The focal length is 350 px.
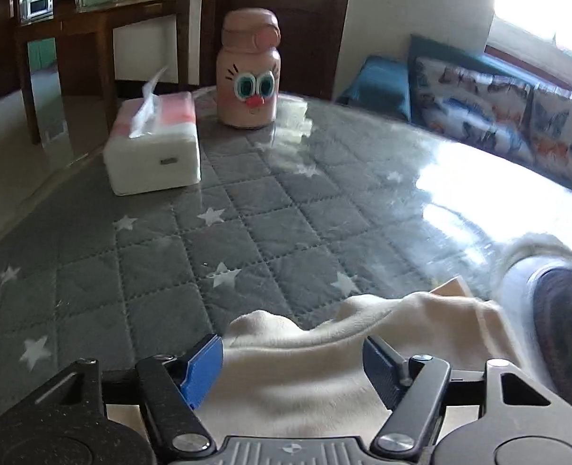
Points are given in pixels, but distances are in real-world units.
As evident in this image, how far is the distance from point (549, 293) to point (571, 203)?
23.8cm

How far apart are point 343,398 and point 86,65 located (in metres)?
3.032

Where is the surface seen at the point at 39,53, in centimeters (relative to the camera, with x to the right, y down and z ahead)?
(-240.3, -180.3, 248.0)

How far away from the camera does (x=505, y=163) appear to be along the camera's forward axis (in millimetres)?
438

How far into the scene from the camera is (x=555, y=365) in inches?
7.74

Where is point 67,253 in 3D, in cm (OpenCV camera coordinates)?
(-17.6, 1.4, 24.3)

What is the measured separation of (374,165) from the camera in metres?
0.374

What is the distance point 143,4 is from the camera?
55.11 inches

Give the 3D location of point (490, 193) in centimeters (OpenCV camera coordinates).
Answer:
(24.2, -5.0, 36.5)

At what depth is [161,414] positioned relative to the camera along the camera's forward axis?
66 mm

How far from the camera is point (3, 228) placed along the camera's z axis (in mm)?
260

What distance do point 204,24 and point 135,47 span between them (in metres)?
0.530

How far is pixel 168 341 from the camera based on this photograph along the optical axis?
0.649ft

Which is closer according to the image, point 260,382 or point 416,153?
point 260,382

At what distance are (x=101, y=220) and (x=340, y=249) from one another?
203 mm

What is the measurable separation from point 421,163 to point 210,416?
0.357m

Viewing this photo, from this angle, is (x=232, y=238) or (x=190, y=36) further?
(x=190, y=36)

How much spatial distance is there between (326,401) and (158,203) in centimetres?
22.0

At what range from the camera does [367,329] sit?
0.592 ft

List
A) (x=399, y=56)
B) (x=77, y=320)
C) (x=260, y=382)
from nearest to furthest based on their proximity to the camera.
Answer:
(x=260, y=382) → (x=77, y=320) → (x=399, y=56)

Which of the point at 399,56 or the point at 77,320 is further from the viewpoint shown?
the point at 399,56

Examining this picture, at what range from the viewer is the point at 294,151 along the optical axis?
0.380 meters

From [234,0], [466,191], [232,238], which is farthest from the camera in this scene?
[234,0]
